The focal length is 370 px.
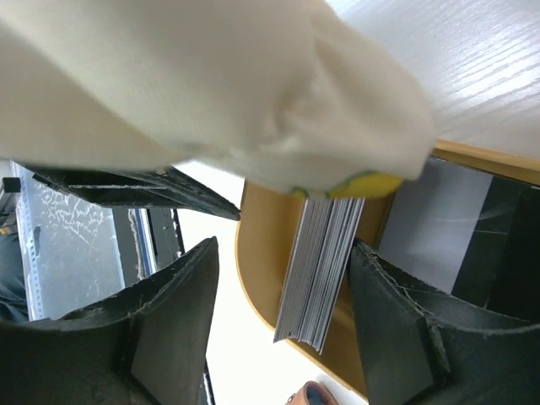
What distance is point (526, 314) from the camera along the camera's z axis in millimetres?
125

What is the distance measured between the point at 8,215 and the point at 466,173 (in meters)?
0.869

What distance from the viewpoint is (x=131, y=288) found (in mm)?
94

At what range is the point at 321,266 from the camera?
14.0 cm

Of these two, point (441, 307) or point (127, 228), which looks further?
point (127, 228)

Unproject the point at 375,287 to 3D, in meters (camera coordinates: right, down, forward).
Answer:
(0.029, 0.023, 0.099)

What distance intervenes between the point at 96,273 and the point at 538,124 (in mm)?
449

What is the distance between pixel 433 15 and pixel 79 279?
493 mm

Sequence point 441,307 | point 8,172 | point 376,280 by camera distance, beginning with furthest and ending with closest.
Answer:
point 8,172
point 376,280
point 441,307

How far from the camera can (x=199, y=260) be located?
11.6 centimetres

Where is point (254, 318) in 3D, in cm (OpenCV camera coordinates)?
(-1.0, 7.8, 24.7)

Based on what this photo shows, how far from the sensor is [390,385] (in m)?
0.087

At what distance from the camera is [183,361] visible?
0.325 feet

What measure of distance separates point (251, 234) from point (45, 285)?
0.566 m

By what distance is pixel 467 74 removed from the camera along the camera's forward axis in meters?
0.145

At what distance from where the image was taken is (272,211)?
0.191 metres

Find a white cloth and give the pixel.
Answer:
(207, 93)

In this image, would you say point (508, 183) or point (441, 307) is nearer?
point (441, 307)
